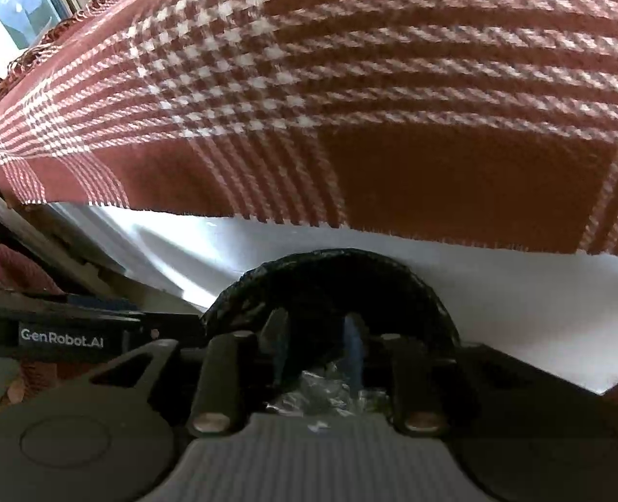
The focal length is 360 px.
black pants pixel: Black pants not visible.
black bag (x, y): (348, 262)
measured depth of pixel (491, 281) (cm): 27.2
deeper object, pixel (548, 264) vs pixel (154, 244): pixel (154, 244)
